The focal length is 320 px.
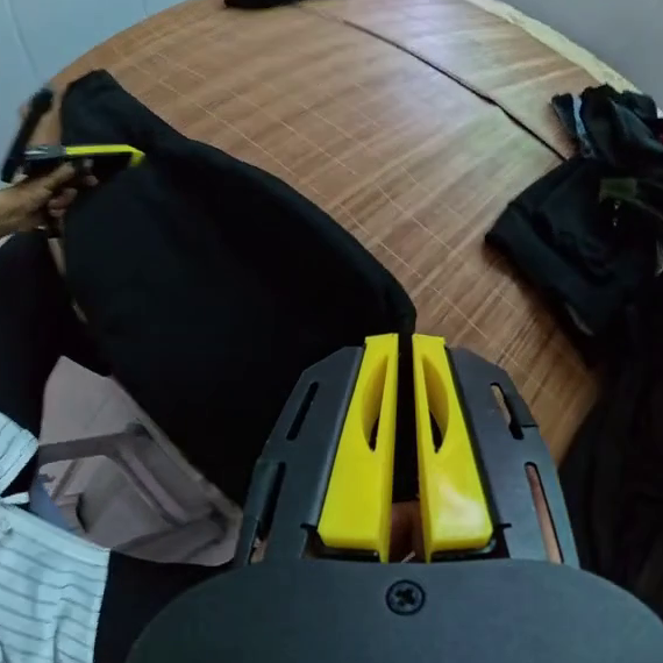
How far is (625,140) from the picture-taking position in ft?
1.401

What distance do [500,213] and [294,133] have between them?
16.20 inches

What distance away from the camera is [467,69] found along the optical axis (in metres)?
0.655

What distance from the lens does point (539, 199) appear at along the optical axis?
0.488m

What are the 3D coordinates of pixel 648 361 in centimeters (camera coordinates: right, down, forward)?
(43.4, 3.6, 30.0)

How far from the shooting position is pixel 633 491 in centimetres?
26.2

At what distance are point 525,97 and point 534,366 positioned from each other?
2.443ft

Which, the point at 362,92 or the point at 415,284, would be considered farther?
the point at 362,92

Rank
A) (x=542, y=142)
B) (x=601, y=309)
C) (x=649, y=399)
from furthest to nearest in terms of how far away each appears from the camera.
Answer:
(x=542, y=142)
(x=601, y=309)
(x=649, y=399)

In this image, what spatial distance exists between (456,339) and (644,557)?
0.397m

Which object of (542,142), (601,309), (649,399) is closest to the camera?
(649,399)

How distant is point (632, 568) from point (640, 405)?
22.4cm

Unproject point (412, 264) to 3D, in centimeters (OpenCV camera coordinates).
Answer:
(11.8, -10.2, 46.7)

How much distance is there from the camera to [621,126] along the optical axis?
0.423m

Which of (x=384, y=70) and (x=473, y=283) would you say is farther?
(x=384, y=70)

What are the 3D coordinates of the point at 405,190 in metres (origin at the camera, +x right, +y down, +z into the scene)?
(0.116, -0.243, 0.513)

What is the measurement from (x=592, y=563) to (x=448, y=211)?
57.7 cm

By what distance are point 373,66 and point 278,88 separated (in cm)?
24.2

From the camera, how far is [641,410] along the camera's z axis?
290 millimetres

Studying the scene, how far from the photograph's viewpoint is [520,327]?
43.1 centimetres

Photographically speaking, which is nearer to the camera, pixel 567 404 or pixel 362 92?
pixel 567 404

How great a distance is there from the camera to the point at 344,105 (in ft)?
1.930

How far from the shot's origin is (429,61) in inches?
26.02
